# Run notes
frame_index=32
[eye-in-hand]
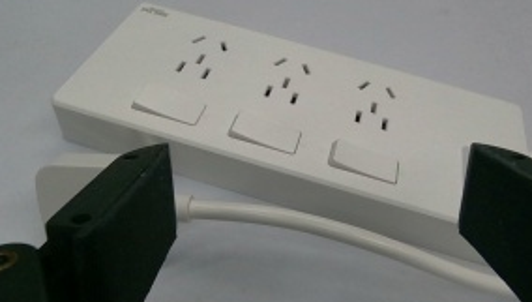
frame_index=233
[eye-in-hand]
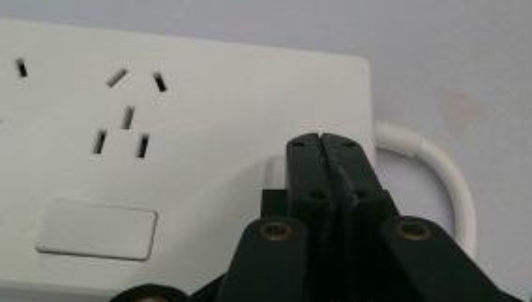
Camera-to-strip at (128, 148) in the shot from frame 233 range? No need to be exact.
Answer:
0.12 m
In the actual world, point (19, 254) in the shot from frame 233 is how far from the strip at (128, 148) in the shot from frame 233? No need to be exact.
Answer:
0.04 m
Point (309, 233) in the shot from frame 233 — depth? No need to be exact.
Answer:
0.08 m
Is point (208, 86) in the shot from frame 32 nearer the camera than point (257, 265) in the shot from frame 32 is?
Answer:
No
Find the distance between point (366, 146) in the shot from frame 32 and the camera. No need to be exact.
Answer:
0.18 m
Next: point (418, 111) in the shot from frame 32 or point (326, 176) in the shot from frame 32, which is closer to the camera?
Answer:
Point (326, 176) in the shot from frame 32
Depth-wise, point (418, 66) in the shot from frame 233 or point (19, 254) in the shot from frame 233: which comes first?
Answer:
Point (19, 254) in the shot from frame 233
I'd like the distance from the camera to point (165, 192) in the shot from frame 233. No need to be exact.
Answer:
0.12 m
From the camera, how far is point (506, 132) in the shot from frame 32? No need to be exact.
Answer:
0.19 m
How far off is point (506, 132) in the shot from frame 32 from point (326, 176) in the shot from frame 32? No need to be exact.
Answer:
0.10 m
